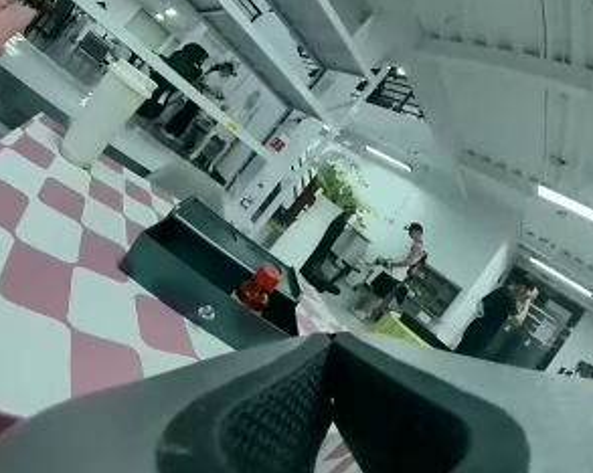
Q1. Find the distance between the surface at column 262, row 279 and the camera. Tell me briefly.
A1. Somewhere near 15.0 inches.

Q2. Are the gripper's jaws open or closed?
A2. Closed, with the tips together

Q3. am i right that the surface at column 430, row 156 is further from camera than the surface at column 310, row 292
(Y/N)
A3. Y

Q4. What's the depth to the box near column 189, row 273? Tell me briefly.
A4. The depth is 14.1 inches.

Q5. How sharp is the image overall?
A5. Soft and somewhat blurry

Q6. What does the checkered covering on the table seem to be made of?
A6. It seems to be made of cloth or a thin, flexible plastic.

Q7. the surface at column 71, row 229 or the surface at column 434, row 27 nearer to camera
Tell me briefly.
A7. The surface at column 71, row 229 is closer.

